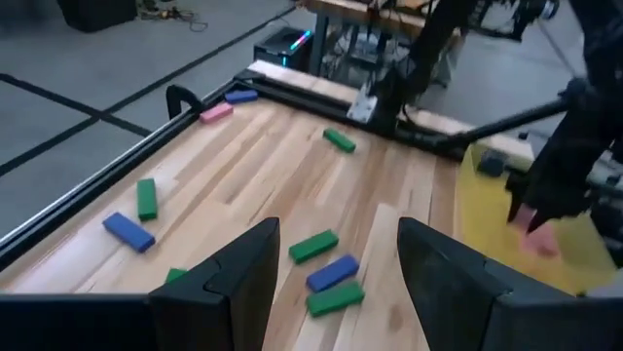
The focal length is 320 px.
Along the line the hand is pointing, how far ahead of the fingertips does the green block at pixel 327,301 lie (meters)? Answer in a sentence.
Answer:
Along the tool axis, the green block at pixel 327,301 sits beyond the tool tip by 0.226 m.
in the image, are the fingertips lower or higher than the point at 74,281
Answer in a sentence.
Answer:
The fingertips are higher in the image.
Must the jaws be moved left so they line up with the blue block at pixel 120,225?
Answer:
yep
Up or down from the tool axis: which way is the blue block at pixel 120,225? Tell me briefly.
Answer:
It's down in the gripper's frame.
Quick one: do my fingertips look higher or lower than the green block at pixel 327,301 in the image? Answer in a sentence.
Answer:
The fingertips are higher in the image.
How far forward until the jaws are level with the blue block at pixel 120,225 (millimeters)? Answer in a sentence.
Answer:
In the gripper's forward direction, the gap from the tips to the blue block at pixel 120,225 measures 289 mm.
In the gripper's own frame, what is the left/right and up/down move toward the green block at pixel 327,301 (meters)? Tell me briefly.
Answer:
Move 0.007 m right and 0.228 m down.
